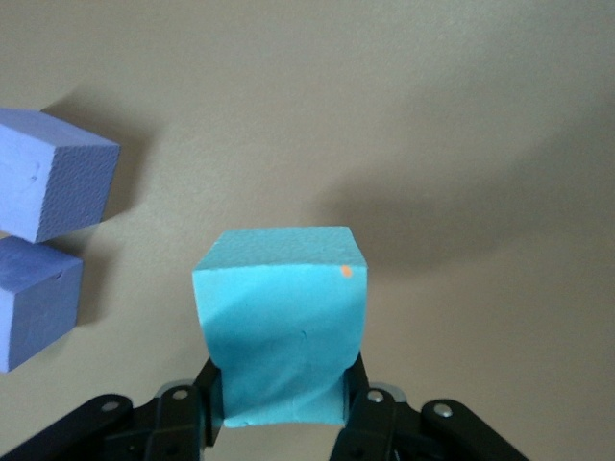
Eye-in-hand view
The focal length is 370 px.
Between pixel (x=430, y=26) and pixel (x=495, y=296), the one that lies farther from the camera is pixel (x=495, y=296).
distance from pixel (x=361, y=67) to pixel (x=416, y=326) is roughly 17 centimeters
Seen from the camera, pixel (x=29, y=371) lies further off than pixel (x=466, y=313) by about 5 centimeters.
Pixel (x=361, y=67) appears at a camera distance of 22 centimeters.
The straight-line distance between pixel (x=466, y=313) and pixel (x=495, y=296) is 2 centimeters.
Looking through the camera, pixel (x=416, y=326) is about 26 centimeters away.
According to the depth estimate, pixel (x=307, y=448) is 30 centimeters from the camera.
